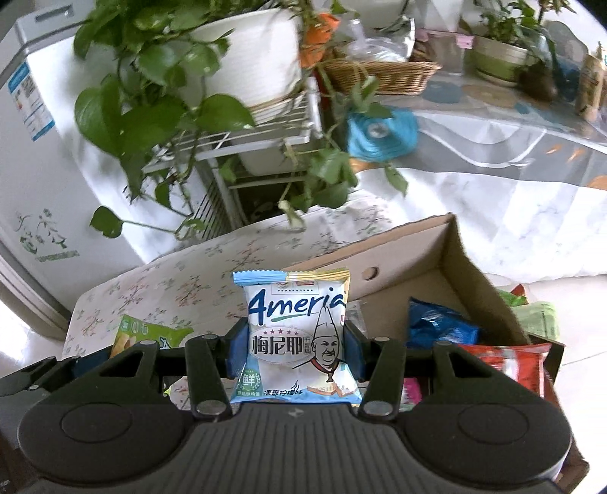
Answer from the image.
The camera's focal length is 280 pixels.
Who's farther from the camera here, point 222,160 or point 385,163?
Point 222,160
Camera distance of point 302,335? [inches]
~5.0 inches
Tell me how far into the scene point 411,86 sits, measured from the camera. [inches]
~14.0 inches
